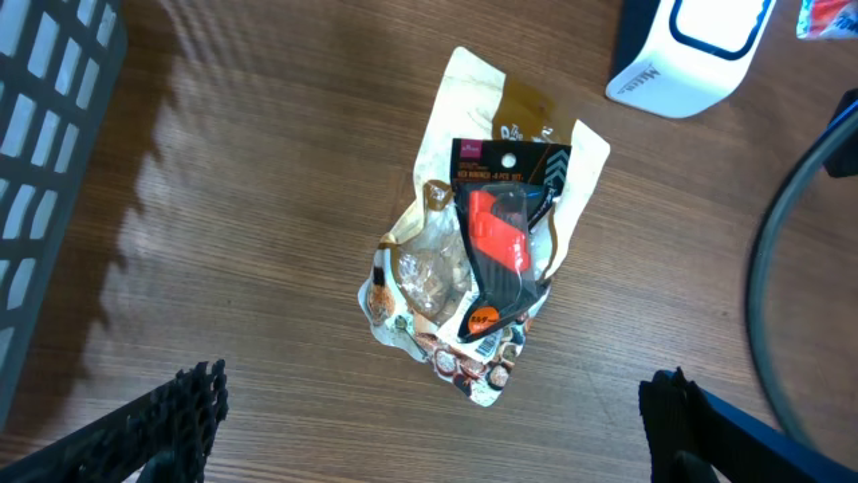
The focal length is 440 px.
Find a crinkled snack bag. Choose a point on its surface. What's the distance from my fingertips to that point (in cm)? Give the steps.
Where the fingertips would meet: pixel (425, 397), depth ≈ 9.5 cm
Crinkled snack bag: pixel (469, 256), depth ≈ 29.3 cm
Forward = object depth - fingertip depth = 29.3 - 9.5 = 19.8 cm
Right of the fingertips ≈ 2.8 cm
Down from the fingertips ≈ -2.4 cm
Total distance = √(forward² + right² + down²) = √(19.8² + 2.8² + (-2.4)²) = 20.1 cm
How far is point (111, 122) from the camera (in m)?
0.278
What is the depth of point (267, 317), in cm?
29.6
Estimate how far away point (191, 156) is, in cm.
28.8
